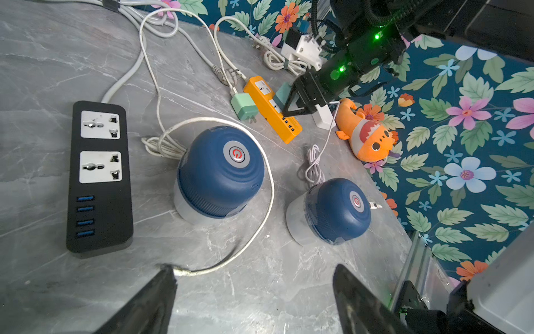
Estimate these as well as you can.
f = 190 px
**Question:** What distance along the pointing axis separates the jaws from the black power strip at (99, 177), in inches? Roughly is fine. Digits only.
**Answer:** 4

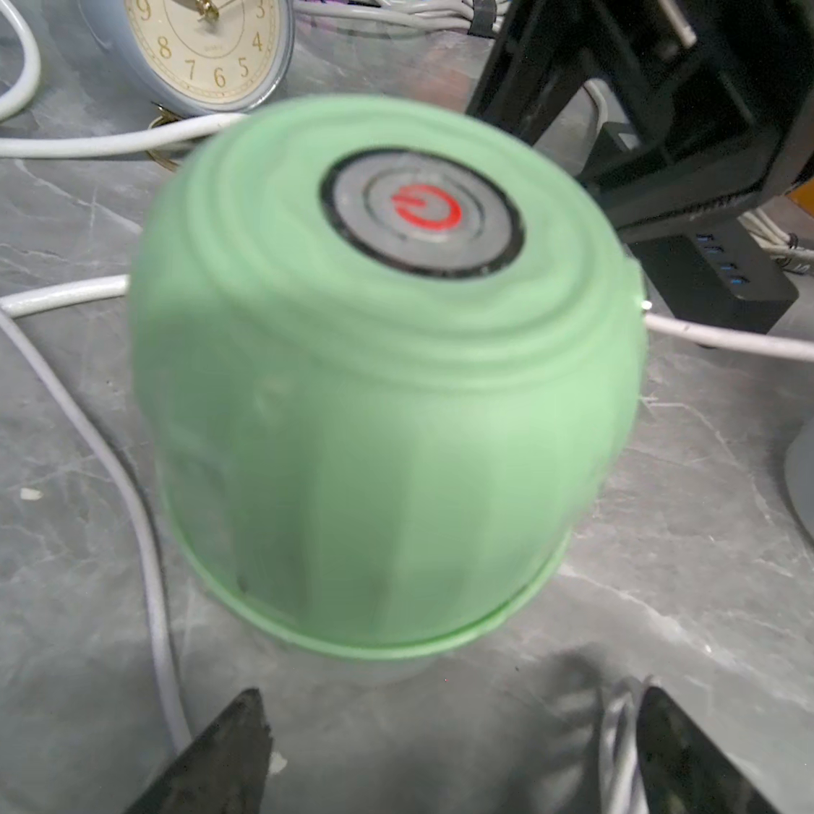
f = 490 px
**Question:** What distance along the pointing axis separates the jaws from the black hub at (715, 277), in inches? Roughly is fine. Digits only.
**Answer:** 7

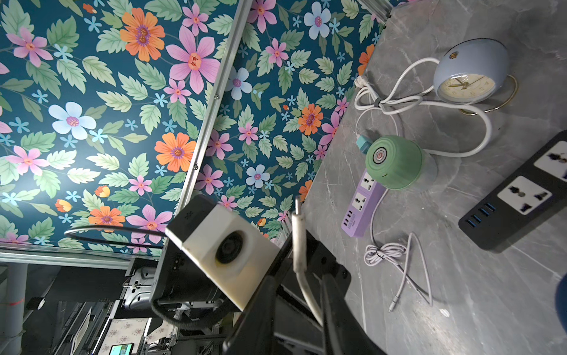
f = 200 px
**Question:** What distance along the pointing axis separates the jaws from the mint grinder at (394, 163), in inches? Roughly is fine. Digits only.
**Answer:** 9

